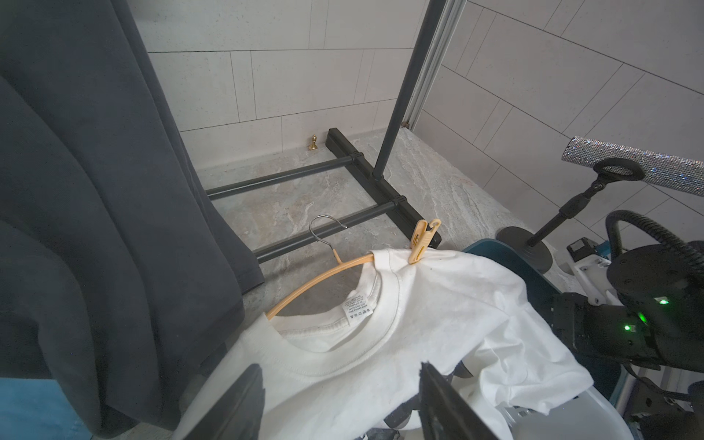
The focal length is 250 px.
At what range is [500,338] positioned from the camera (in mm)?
280

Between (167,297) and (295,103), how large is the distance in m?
0.449

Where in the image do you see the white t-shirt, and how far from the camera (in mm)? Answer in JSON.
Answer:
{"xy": [437, 305], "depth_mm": 280}

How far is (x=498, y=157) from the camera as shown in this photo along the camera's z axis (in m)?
0.655

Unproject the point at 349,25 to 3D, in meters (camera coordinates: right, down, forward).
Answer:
(0.015, -0.396, 0.506)

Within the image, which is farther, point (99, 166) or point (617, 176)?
point (617, 176)

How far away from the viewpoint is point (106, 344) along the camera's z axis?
22.4cm

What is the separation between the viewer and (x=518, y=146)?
0.612 metres

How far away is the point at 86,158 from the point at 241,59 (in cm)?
34.6

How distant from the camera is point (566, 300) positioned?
0.345 m

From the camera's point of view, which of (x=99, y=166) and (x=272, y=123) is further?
(x=272, y=123)

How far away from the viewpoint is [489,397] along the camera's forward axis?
0.867ft

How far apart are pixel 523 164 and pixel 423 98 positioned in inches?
13.16

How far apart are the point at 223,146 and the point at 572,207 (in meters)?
0.675

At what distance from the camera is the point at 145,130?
0.222 metres

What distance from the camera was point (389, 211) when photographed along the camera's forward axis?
51.4 cm

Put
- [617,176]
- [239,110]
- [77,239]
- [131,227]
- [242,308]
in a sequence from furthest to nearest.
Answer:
[239,110], [617,176], [242,308], [131,227], [77,239]

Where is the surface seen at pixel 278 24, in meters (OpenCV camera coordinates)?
(-0.113, -0.342, 0.435)
